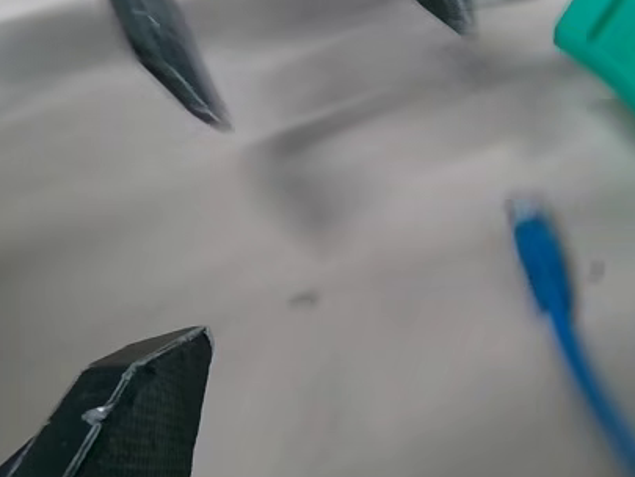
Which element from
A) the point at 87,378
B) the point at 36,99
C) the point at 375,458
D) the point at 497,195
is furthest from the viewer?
the point at 36,99

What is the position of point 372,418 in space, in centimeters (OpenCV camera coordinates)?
(1.2, 3.9, 13.3)

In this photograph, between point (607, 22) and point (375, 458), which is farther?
point (607, 22)

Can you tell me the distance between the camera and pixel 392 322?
15.0cm

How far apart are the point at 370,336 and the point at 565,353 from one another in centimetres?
4.5

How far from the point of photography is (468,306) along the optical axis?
149 mm

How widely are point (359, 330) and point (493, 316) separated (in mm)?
32

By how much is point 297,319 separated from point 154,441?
0.080 meters

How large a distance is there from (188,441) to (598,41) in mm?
162

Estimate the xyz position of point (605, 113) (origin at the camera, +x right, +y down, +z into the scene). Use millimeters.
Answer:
(89, -39, 186)

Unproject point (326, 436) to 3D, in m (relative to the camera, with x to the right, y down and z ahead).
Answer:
(0.002, 0.043, 0.131)

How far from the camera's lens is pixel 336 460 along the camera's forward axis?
126 millimetres

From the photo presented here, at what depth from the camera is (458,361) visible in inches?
5.45

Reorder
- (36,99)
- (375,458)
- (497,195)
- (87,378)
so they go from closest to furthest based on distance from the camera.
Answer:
(87,378) < (375,458) < (497,195) < (36,99)

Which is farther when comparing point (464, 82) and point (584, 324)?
point (464, 82)

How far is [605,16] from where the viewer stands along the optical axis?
0.177m

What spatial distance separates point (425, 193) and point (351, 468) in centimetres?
8.6

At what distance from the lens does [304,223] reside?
18.3 cm

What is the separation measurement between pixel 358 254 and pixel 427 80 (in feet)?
0.267

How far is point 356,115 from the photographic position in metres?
0.213

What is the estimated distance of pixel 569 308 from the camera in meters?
0.142

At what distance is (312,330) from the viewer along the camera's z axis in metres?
0.153
